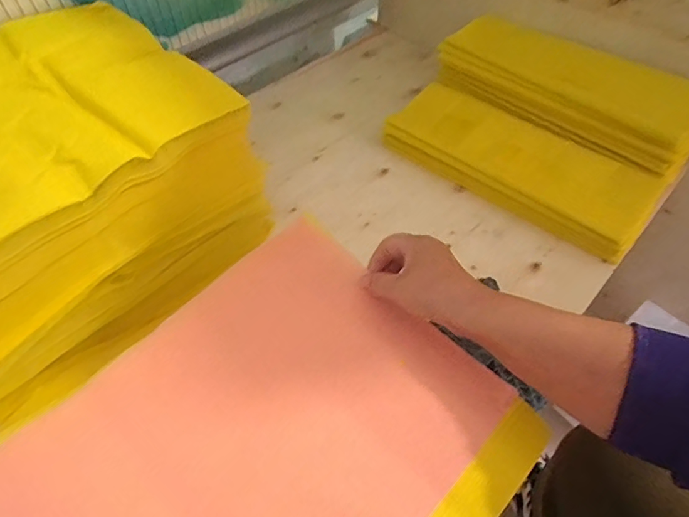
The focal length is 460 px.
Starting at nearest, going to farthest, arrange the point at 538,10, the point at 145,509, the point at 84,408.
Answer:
the point at 145,509 < the point at 84,408 < the point at 538,10

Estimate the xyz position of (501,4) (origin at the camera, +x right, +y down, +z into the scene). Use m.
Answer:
(0.270, -0.433, 0.774)

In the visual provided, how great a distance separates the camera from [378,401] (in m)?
0.366

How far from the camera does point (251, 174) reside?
522 mm

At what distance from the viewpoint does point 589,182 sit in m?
0.587

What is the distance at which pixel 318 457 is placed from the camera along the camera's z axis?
34.8 cm

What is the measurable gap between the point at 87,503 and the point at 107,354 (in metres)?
0.206

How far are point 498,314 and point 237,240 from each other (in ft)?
1.073

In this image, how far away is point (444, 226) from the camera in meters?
0.592

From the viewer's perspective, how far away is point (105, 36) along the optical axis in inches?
19.69

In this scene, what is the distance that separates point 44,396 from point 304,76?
0.647 m

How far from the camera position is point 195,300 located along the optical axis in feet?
1.402

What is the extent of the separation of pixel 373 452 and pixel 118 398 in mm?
207

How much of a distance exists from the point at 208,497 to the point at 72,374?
0.836 feet

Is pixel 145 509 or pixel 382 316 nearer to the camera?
pixel 145 509

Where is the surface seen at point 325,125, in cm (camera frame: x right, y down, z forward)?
(-3.0, -21.7, 75.4)

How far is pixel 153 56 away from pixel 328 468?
430mm

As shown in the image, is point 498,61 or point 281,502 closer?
point 281,502

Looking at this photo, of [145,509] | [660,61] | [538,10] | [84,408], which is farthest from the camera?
[538,10]

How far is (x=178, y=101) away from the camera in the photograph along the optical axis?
43.2 cm

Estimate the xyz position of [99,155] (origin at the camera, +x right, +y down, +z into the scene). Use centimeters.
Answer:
(-20.4, -8.5, 39.3)

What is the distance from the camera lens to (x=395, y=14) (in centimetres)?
93.6

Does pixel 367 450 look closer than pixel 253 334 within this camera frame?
Yes
